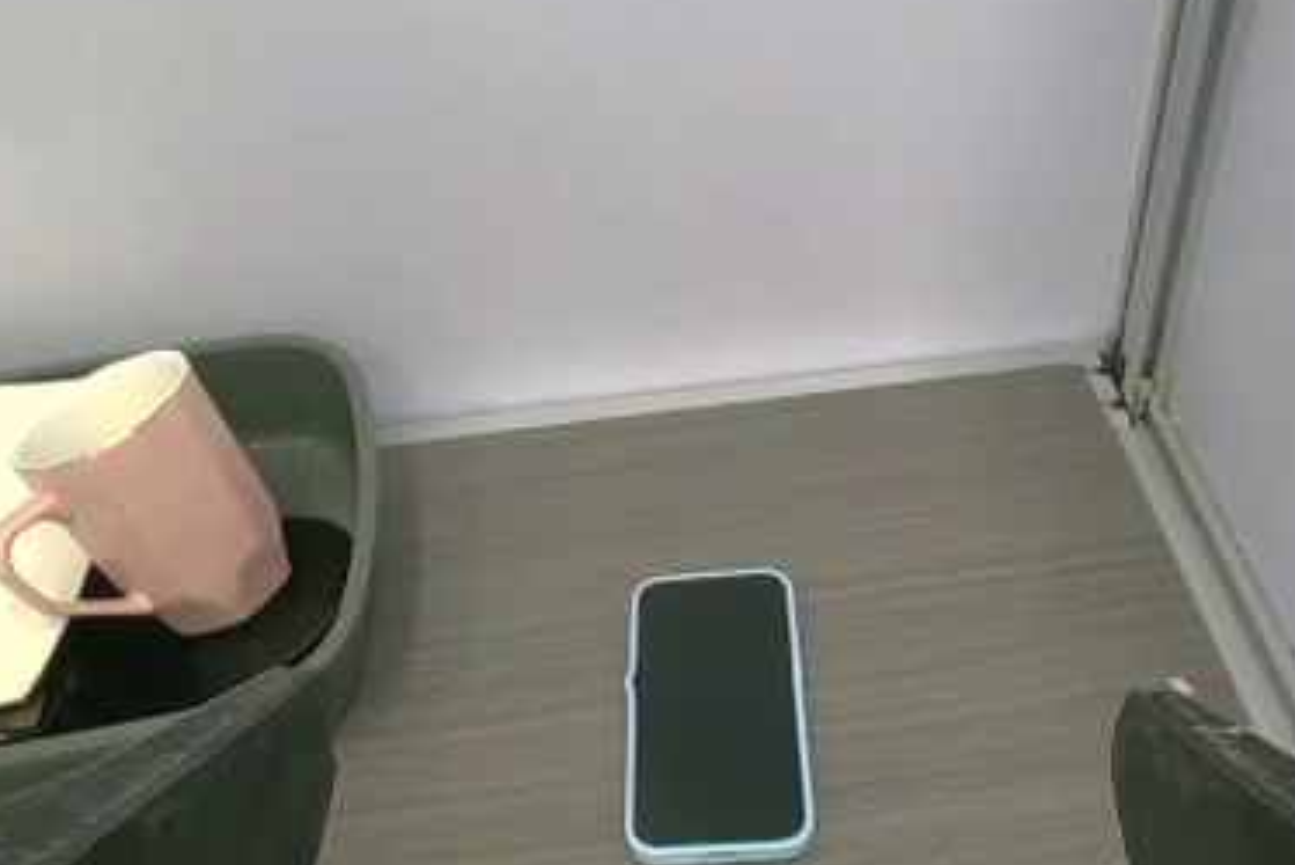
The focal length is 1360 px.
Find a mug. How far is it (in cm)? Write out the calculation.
Position in the image: (137, 463)
Edges: (54, 410), (193, 634)
Apparent size = √((193 − 54)² + (634 − 410)²) = 264 px
True size ≈ 11.4 cm
Depth = focal length × true size ÷ apparent size = 1360 × 11.4 ÷ 264 = 58.7 cm
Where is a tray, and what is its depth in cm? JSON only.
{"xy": [293, 394], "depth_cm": 70.0}
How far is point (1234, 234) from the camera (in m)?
0.657
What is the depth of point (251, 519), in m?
0.607
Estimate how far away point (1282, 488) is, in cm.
63.1
